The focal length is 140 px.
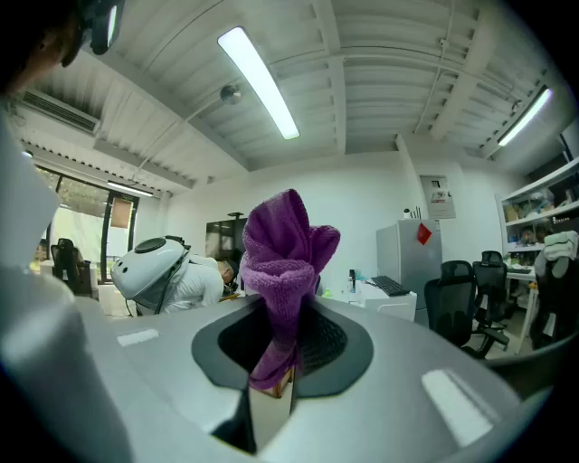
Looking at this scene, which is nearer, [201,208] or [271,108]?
[271,108]

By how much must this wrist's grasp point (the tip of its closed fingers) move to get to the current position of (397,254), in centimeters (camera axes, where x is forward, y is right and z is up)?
(87.2, 92.8, -17.3)

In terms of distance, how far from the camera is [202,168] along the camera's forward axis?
226.8 centimetres

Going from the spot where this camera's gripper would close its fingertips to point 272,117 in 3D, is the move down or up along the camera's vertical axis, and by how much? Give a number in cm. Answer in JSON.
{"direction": "up", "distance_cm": 105.4}

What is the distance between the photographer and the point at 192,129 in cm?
117.6

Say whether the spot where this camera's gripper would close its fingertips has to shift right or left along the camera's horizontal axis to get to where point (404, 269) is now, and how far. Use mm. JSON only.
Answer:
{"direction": "right", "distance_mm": 962}

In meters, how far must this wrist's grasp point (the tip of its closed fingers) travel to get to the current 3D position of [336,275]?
1.657

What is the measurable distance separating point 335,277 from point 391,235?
0.812 metres

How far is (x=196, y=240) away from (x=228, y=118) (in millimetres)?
2242

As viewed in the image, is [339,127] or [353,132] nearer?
[339,127]

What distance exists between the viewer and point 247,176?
7.397 feet

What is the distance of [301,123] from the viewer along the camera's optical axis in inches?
57.08

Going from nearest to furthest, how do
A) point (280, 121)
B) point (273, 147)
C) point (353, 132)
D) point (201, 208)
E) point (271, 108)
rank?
point (271, 108) → point (280, 121) → point (353, 132) → point (273, 147) → point (201, 208)

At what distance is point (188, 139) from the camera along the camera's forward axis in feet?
4.937

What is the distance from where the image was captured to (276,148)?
1.927 m

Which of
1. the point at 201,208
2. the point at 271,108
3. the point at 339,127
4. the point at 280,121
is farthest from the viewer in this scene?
the point at 201,208

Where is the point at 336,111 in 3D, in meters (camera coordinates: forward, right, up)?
(1.136, 0.496, 1.235)

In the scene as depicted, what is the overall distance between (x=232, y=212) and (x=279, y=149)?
1.291 metres

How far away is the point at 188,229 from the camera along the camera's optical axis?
8.401 feet

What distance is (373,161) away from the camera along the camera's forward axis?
162.6cm

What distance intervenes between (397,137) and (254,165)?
2.335 meters

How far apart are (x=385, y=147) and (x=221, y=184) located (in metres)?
2.923

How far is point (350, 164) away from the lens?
67.79 inches

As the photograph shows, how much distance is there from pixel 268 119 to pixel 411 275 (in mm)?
2204

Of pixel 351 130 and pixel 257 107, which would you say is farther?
pixel 351 130

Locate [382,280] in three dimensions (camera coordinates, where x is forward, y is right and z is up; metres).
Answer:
(0.797, 0.633, -0.362)

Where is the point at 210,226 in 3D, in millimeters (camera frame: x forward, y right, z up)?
(1956, -1252, 26)
